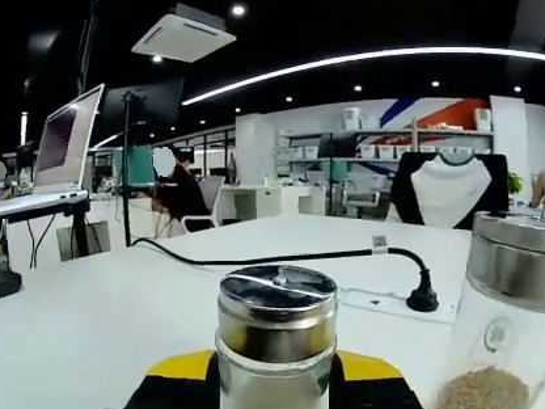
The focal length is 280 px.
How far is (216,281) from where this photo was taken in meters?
0.352

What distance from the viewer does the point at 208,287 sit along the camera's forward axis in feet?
1.079

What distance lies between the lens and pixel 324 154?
375.0 centimetres

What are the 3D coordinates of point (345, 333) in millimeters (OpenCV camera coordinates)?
(64, 112, 218)

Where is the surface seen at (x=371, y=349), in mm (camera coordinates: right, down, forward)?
(80, 115, 190)

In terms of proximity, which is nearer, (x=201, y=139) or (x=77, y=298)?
(x=77, y=298)

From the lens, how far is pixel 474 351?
2.71 inches

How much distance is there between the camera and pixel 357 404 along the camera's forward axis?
0.061 meters

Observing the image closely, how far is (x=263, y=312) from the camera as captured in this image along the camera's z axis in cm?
8.3

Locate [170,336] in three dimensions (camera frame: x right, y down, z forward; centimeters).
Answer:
(-9.0, 11.4, 21.2)

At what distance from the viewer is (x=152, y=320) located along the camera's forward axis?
23.8cm

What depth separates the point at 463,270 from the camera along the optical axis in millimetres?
355

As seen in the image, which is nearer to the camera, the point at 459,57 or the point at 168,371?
the point at 168,371

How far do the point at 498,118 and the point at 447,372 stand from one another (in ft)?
16.845

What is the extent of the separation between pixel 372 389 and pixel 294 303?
0.039 meters

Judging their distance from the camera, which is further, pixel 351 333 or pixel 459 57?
pixel 459 57

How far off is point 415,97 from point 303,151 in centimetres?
247.2

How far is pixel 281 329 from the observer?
82mm

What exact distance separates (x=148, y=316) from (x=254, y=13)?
138.14 inches

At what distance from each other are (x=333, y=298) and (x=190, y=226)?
2.215 metres

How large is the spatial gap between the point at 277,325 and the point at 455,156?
3.346ft

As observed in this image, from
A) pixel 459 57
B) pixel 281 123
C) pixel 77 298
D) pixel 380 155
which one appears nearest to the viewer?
pixel 77 298

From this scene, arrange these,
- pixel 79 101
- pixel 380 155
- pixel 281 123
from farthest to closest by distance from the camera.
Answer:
pixel 281 123 → pixel 380 155 → pixel 79 101
